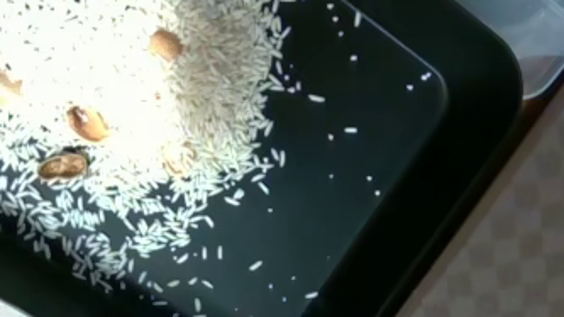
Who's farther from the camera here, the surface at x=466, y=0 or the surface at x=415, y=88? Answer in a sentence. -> That would be the surface at x=415, y=88.
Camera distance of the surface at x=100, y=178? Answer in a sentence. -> I'd estimate 23.3 cm.
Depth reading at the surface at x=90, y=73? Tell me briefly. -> Close to 22.9 cm.
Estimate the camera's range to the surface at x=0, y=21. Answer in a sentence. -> It's roughly 22.2 cm from the lens.
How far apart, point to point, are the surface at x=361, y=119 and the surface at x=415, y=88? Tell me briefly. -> Looks like 2.8 cm.
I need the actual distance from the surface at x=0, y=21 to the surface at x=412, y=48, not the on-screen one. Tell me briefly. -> About 17.6 cm.
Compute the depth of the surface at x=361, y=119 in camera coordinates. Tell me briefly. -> 25.5 cm or so.
